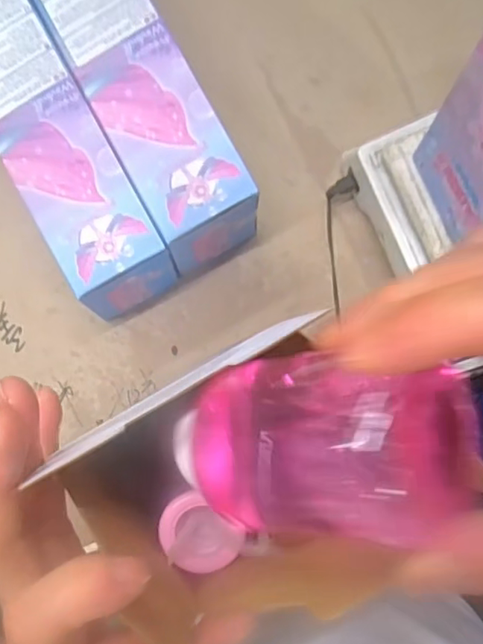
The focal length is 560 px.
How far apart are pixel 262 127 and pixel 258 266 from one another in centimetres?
14.0

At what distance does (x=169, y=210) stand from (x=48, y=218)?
102mm

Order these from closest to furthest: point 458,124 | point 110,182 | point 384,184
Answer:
point 458,124 < point 110,182 < point 384,184

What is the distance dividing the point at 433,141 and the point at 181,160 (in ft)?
0.646

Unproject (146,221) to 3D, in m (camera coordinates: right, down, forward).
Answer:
(-0.081, -0.080, 0.478)

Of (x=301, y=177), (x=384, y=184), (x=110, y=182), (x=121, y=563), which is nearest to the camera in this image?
(x=121, y=563)

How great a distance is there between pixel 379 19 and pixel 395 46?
3.5cm

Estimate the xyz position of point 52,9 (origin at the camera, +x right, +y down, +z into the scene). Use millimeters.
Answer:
(-164, -261, 515)

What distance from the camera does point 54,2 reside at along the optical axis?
517mm

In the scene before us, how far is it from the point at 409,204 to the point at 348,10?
0.802 ft

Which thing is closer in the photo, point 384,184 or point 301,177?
point 384,184

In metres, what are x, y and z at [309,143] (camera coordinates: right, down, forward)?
(0.064, -0.171, 0.607)

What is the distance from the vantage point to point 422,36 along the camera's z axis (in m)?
0.626

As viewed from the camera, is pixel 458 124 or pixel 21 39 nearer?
pixel 458 124

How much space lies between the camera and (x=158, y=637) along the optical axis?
156 mm

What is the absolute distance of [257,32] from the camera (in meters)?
0.634

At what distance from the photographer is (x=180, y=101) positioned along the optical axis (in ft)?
1.637

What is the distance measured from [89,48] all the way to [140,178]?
0.122 m

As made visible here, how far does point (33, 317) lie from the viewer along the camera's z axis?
1.881ft

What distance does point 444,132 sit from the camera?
0.463 metres

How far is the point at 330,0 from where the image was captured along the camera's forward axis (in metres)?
0.643

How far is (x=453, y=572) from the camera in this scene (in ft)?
0.421

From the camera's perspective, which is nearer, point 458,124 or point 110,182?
point 458,124
